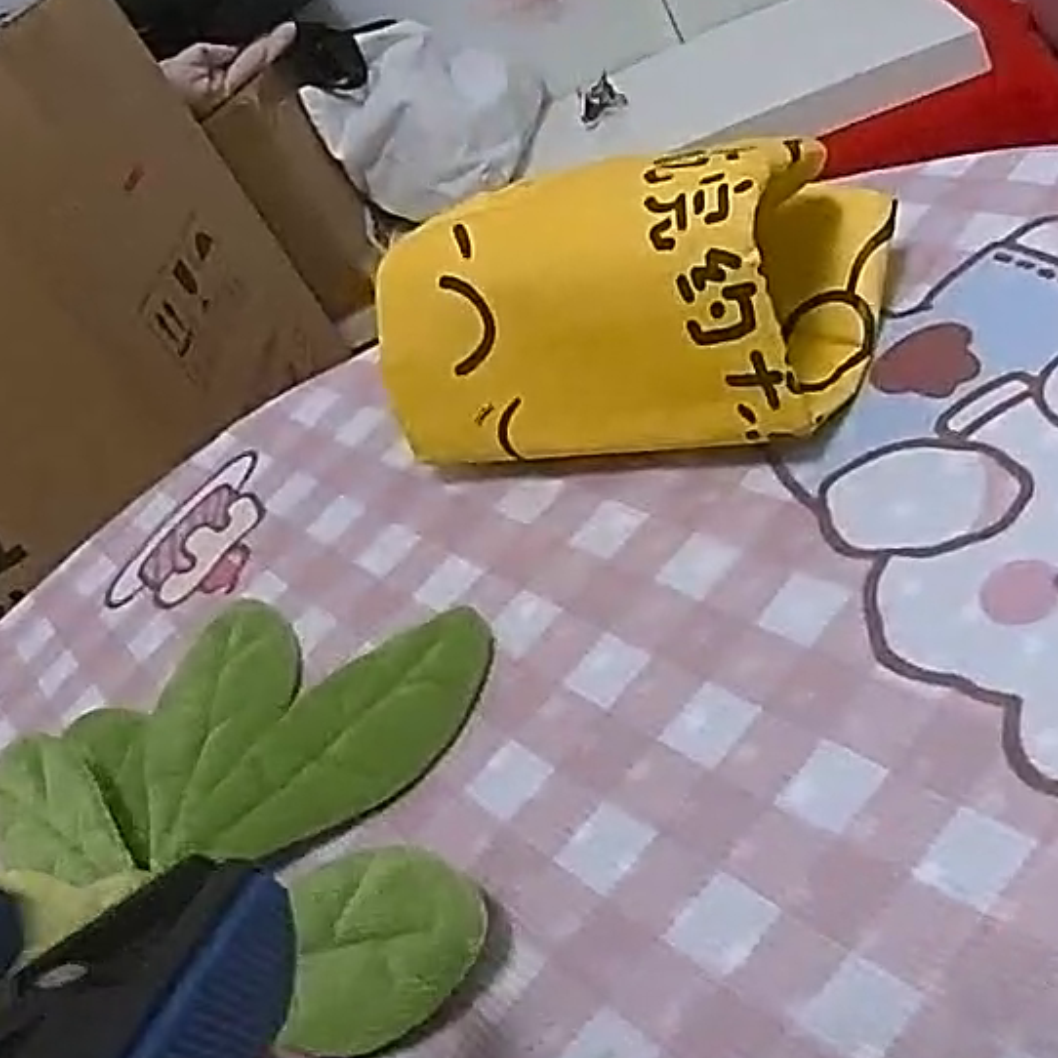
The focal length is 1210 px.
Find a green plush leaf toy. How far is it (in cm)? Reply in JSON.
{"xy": [256, 764], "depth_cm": 20.3}
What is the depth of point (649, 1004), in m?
0.150
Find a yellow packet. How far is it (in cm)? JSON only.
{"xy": [690, 297], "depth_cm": 20.0}
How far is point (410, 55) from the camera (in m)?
1.154
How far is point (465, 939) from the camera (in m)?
0.160
